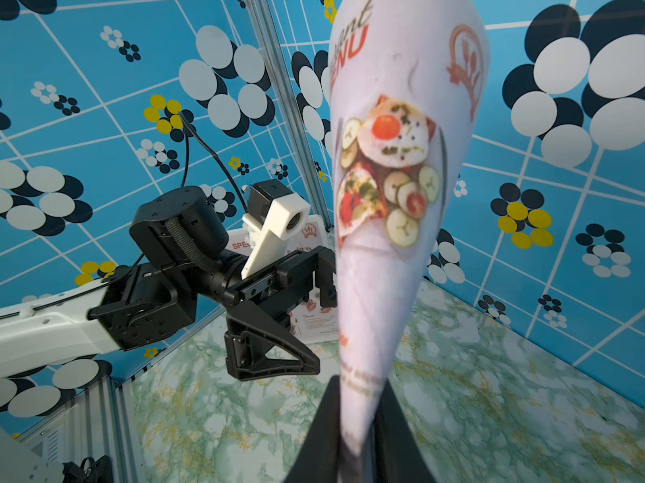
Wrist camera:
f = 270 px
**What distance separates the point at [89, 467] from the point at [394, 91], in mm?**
Taking depth into account, the point at [89, 467] and the point at [394, 91] are 859 mm apart.

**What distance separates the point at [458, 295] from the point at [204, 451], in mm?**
Taking depth into account, the point at [458, 295] and the point at [204, 451] are 630 mm apart.

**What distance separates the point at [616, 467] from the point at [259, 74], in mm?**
Taking depth into account, the point at [616, 467] and the point at [259, 74] are 1001 mm apart.

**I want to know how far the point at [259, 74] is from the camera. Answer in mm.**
In camera coordinates, the point at [259, 74] has a depth of 704 mm.

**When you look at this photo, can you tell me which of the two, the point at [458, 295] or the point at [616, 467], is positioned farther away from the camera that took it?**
Of the point at [458, 295] and the point at [616, 467], the one sitting further away is the point at [458, 295].

